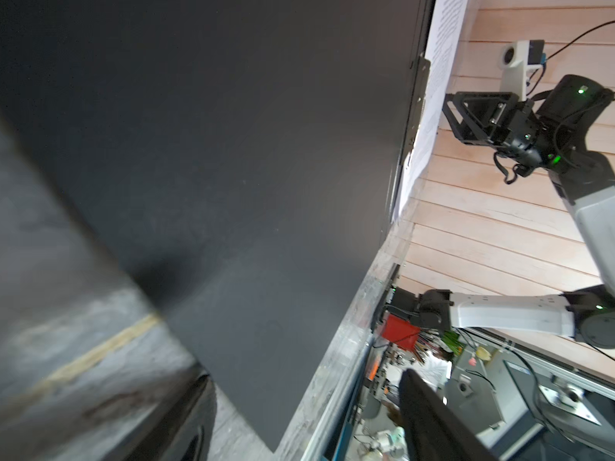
1. Where along the depth axis is the spot at (452, 300), counting from the camera? Tell me briefly.
Maybe 22.5 inches.
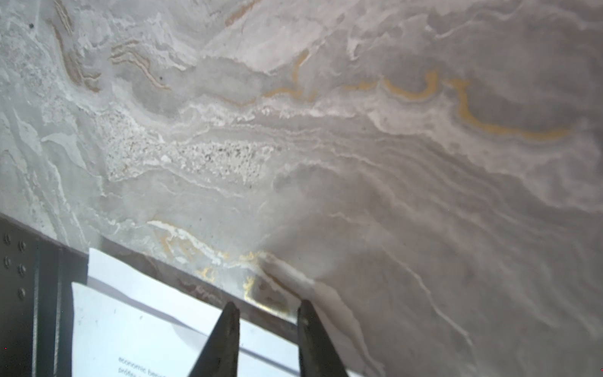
2. Where along the depth axis is the spot at (6, 298), counting from the camera? Tell me briefly.
Maybe 5.7 inches.
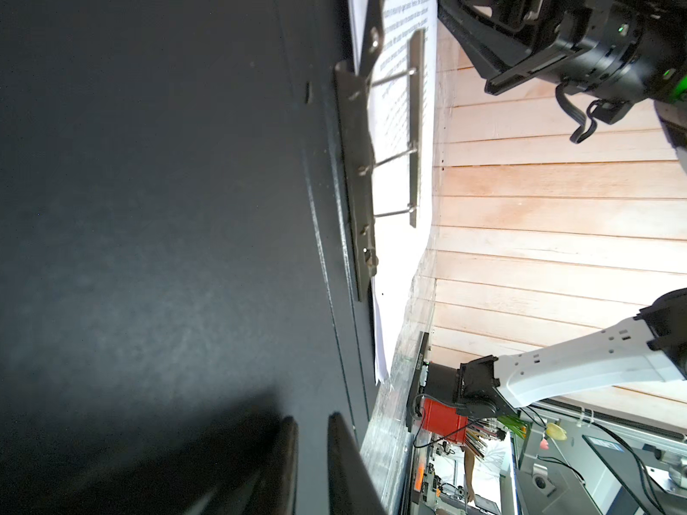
3. Where along the depth axis is the spot at (439, 346), counting from the camera? Tell me briefly.
Maybe 36.1 inches.
